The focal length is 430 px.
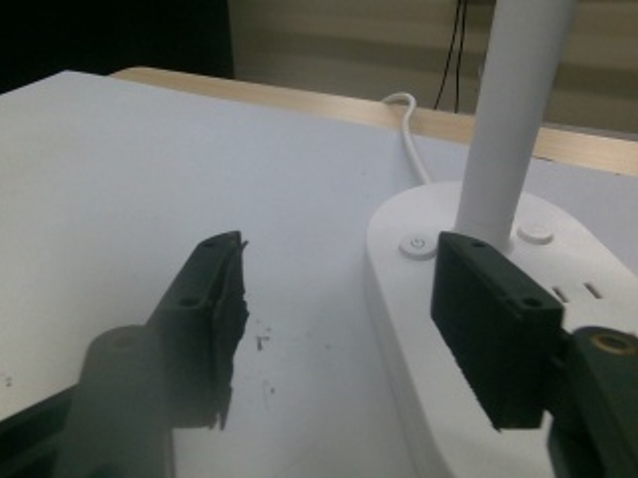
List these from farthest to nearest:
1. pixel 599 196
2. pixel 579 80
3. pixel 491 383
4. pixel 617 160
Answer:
pixel 579 80, pixel 617 160, pixel 599 196, pixel 491 383

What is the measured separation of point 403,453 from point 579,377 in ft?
0.335

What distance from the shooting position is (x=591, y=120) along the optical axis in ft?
4.084

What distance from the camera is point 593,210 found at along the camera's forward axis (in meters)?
0.260

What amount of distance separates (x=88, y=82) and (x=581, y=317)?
1.732 feet

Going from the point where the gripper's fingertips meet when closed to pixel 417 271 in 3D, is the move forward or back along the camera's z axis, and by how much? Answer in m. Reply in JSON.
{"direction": "forward", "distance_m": 0.065}

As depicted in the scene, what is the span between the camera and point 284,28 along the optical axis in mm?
1499

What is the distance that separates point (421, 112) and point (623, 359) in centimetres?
37.7

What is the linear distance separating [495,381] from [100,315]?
0.186 metres

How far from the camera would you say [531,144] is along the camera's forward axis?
154 millimetres

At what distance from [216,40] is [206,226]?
1.208m

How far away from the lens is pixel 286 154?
32.7 centimetres

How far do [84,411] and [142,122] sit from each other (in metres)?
0.379

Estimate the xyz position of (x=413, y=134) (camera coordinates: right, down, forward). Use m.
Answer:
(0.073, -0.082, 0.341)

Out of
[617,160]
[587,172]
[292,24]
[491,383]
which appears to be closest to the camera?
[491,383]

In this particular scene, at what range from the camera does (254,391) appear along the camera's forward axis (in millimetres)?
170

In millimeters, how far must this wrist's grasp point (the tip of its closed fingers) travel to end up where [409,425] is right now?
71

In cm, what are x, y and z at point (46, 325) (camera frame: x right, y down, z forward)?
(-13.0, 4.1, 20.0)

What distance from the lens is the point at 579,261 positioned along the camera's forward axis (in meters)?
0.179

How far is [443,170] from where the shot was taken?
298 mm

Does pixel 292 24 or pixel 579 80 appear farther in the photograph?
pixel 292 24

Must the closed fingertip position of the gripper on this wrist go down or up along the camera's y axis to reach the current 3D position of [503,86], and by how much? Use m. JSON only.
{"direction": "up", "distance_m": 0.056}

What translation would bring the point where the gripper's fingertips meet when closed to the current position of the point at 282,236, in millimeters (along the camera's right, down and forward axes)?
(-25, -8, 136)

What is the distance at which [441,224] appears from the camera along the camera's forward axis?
20.1cm

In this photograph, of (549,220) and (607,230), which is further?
(607,230)

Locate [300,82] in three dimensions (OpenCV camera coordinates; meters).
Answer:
(-0.072, -0.577, 1.593)

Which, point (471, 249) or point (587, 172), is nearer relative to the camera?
point (471, 249)
